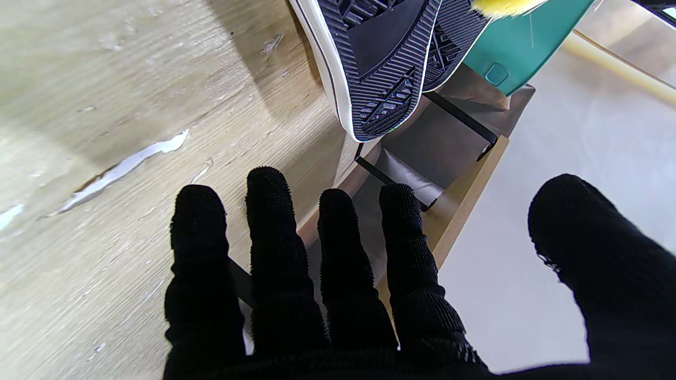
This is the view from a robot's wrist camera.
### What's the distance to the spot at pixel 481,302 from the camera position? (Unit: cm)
48.0cm

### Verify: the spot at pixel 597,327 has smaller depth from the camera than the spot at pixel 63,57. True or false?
true

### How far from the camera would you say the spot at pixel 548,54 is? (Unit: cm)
36.5cm

